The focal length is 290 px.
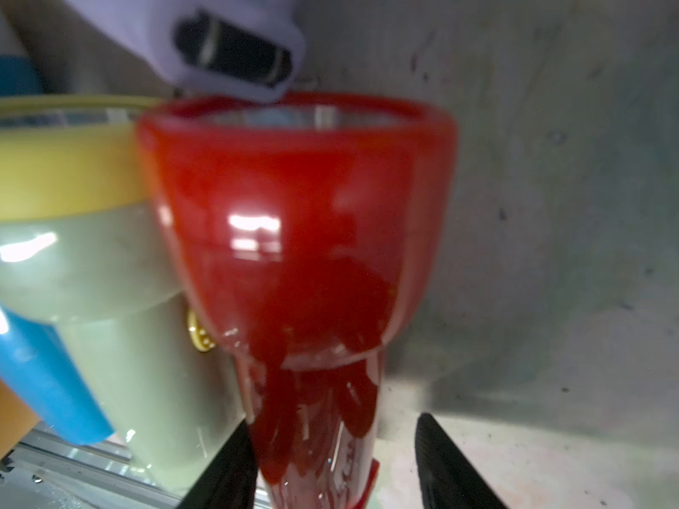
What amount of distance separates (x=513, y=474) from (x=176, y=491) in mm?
121

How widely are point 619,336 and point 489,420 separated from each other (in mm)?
45

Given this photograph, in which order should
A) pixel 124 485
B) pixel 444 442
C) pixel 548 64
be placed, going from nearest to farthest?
pixel 548 64 → pixel 444 442 → pixel 124 485

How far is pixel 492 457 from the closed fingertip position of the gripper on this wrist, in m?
0.06

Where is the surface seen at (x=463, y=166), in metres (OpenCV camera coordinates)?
(0.027, -0.018, 0.065)

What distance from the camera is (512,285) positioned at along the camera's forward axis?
0.07m

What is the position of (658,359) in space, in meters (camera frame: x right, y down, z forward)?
(0.082, 0.025, 0.075)

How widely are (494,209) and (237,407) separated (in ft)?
0.31

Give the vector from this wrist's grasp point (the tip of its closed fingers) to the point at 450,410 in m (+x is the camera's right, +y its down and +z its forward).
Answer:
(0.041, -0.002, 0.007)

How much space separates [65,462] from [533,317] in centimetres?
33.1

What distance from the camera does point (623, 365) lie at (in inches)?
3.08

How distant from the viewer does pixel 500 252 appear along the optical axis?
2.84 inches

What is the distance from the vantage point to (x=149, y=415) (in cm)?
7.6

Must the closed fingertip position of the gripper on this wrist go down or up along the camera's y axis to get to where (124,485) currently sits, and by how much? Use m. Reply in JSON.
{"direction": "down", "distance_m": 0.108}

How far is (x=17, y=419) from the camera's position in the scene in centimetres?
10.5

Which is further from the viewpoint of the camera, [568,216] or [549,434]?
[549,434]

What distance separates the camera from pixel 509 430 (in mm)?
98

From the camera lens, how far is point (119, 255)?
0.05 m

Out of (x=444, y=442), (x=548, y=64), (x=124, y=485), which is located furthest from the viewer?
(x=124, y=485)

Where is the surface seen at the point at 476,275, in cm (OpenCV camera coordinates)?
(3.6, 0.5, 7.6)

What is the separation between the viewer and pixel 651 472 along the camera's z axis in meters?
0.09

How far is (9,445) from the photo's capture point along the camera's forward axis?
10.6cm

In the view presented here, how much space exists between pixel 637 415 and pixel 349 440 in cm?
8.4

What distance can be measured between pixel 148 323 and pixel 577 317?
0.341 ft

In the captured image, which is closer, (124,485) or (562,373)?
(562,373)

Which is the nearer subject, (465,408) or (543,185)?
(543,185)

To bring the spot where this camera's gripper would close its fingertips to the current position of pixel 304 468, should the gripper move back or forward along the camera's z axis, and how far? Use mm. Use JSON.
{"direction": "back", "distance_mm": 18}
